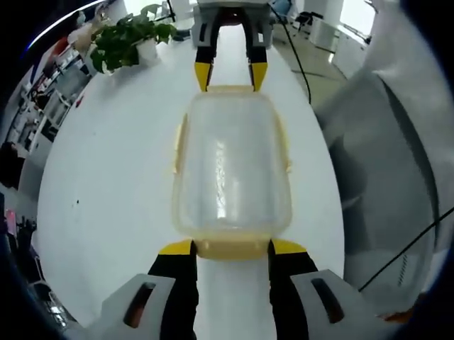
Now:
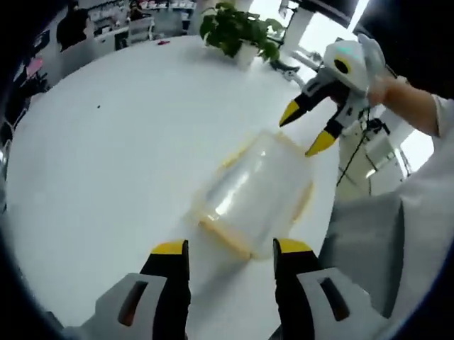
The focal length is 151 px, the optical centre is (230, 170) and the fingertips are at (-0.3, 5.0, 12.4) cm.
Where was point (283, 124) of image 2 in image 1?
[206, 87]
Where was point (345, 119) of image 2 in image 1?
[261, 39]
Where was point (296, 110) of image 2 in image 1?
[209, 67]
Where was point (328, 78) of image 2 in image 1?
[211, 12]
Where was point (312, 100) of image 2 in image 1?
[212, 46]
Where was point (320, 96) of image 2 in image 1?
[215, 36]
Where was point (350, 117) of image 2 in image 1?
[264, 34]
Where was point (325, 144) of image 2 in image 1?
[261, 71]
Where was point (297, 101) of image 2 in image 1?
[201, 60]
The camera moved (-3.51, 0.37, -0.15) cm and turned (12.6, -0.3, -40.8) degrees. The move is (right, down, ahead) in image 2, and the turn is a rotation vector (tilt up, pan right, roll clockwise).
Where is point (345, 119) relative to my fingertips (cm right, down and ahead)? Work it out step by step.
In image 1: (261, 39)
Lens distortion: too large to triangulate
Estimated depth ≈ 15.6 cm
Right of the camera ≈ 16.1 cm
Down from the camera ≈ -7.2 cm
From the fingertips = (right, down, depth) − fingertips = (16.1, -7.2, 15.6) − (-0.3, 5.0, 12.4) = (16.4, -12.2, 3.2) cm
Is that point where the fingertips would close? no
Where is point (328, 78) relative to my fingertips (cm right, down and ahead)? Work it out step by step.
In image 1: (211, 12)
Lens distortion: significant, but it mostly cancels in the depth
Without the rotation = (211, 12) rotated by (-12.6, 0.3, 40.8) degrees = (295, 88)
Parallax in x = 295 − 328 = -33 px
Pixels from centre = 295 − 230 = 65 px
Depth = (focal length × move right − pixels from centre × move ahead) / parallax = (151 × (-3.51) − 65 × (-0.15)) / (-33) = (-530.01 − (-9.75)) / (-33) = -520.26 / (-33) = 15.8 cm
Right of the camera ≈ 14.7 cm
Down from the camera ≈ -13.9 cm
From the fingertips = (right, down, depth) − fingertips = (14.7, -13.9, 15.8) − (-0.3, 5.0, 12.4) = (15.0, -18.9, 3.4) cm
Is that point where the fingertips would close? no
